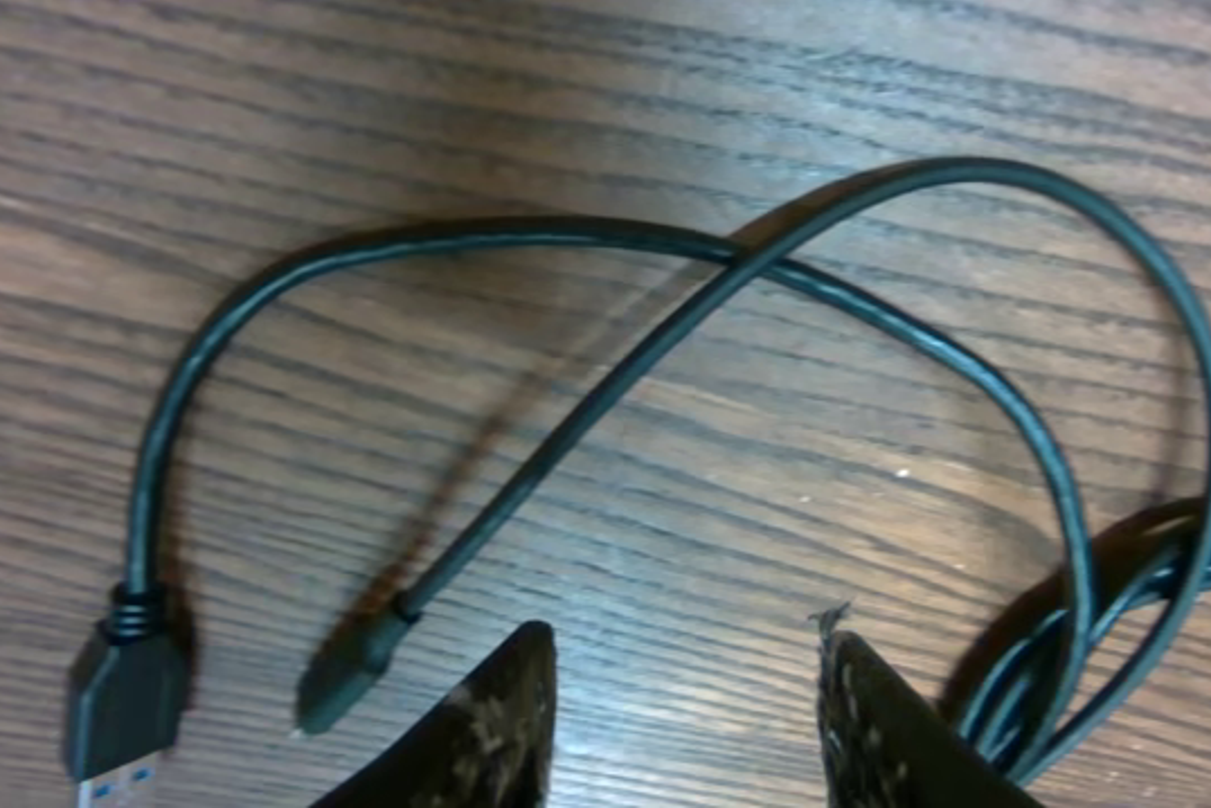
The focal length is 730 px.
Input: Ignore everything else; how wide is the connector at pixel column 347, row 669?
Output: Probably around 11 mm.
Input: How far off is the connector at pixel column 347, row 669 from whoever took this picture?
Output: Roughly 128 mm from the viewpoint.
